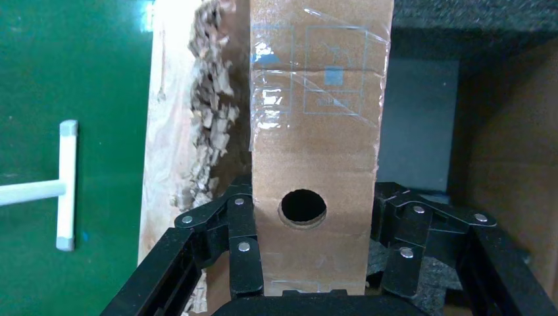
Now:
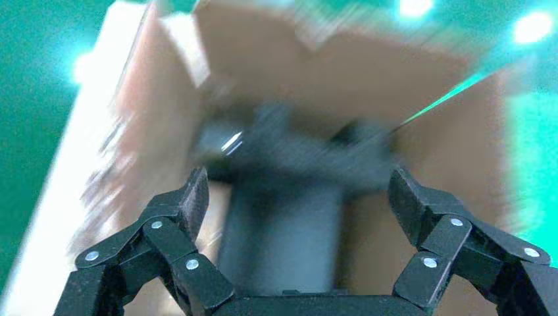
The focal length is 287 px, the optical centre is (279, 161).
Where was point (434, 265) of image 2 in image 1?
on the gripper
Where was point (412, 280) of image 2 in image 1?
on the gripper
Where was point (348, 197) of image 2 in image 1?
[474, 73]
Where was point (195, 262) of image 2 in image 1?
on the gripper
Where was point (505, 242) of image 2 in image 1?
on the gripper
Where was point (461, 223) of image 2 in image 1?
on the gripper
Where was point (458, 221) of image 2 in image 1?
on the gripper
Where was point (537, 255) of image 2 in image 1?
on the gripper
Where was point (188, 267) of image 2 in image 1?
on the gripper
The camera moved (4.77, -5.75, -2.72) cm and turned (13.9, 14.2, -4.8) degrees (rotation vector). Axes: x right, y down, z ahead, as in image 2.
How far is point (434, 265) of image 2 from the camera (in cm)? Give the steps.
In image 1: it moves with the camera, so can't triangulate
Depth by eye ~ 8.5 cm
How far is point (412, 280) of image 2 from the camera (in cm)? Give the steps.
In image 1: it moves with the camera, so can't triangulate
Depth by eye ~ 8.0 cm
